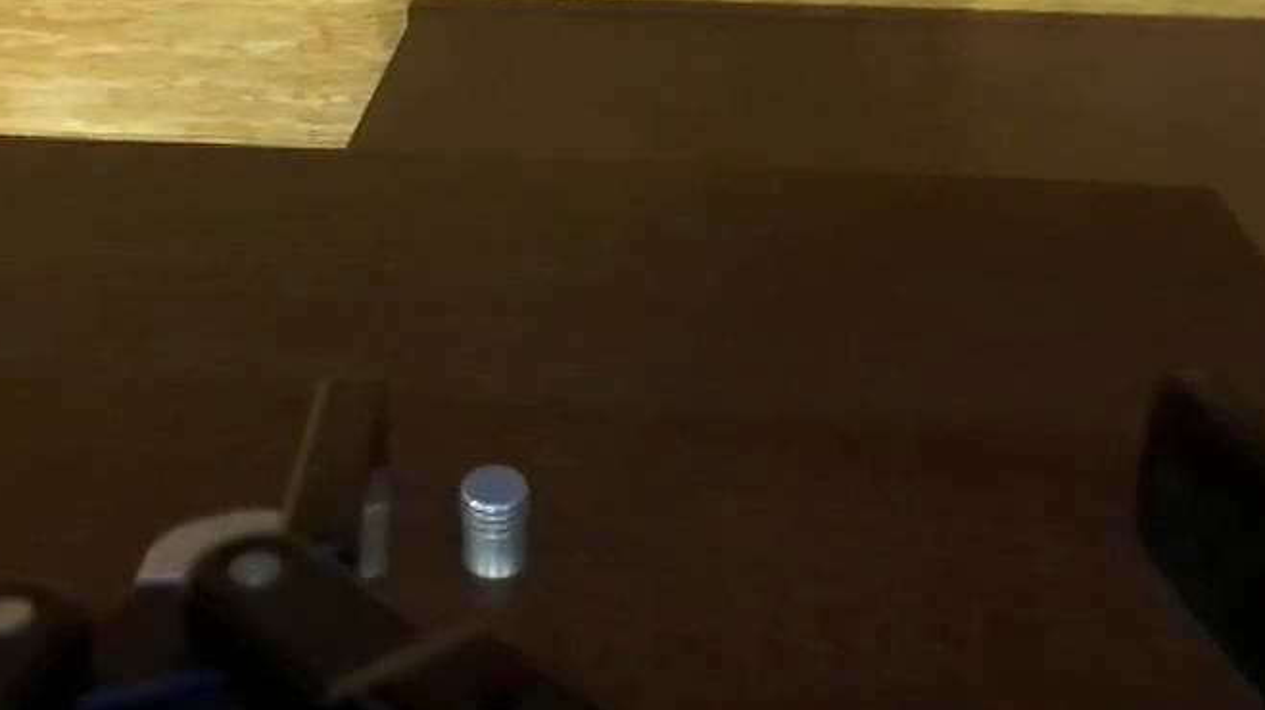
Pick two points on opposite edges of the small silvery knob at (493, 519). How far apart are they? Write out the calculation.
Real size ≈ 2.1 cm
Opposite edges: (493, 465), (493, 582)
Size in the image = 582 - 465 = 117 px
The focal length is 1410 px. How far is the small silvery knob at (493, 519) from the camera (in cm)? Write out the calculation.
Distance from the camera = focal length · real size / size in the image = 1410 · 2.1 / 117 = 25.3 cm
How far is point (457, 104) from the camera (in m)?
0.948
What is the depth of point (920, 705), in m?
0.222
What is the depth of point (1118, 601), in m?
0.242
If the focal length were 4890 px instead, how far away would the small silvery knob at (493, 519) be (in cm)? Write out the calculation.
Distance from the camera = focal length · real size / size in the image = 4890 · 2.1 / 117 = 87.8 cm
